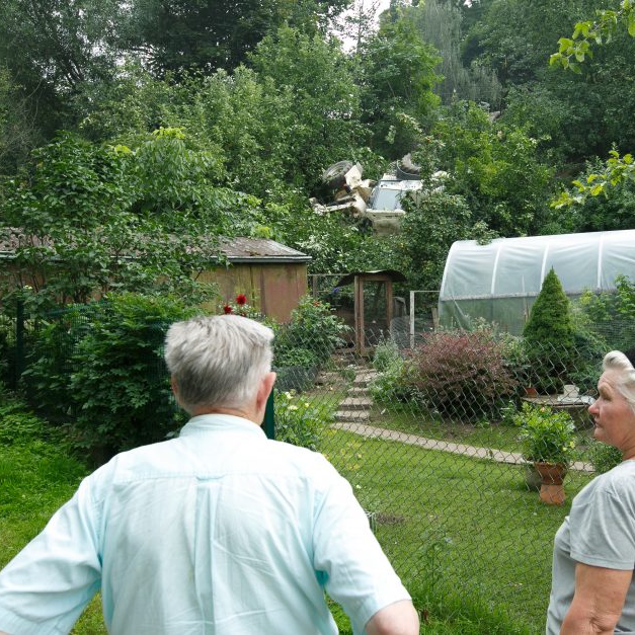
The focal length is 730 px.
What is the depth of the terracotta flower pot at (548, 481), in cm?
639.1
